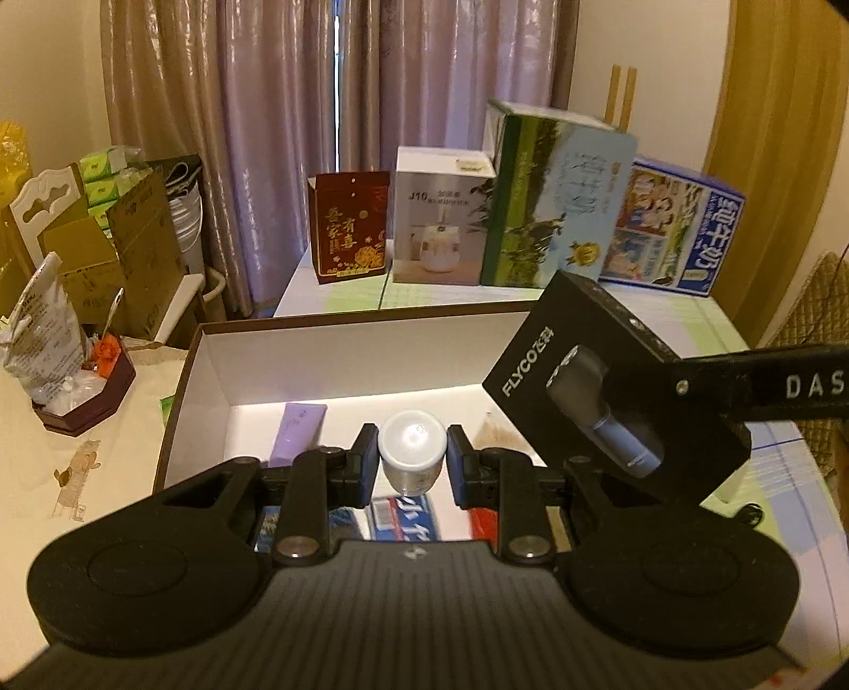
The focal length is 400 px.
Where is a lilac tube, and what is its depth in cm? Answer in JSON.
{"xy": [302, 417], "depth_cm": 37.0}
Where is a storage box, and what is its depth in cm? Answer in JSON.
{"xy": [679, 216], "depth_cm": 53.7}
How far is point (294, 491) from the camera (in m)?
0.081
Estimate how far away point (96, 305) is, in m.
0.782
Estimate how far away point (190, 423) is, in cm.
27.9
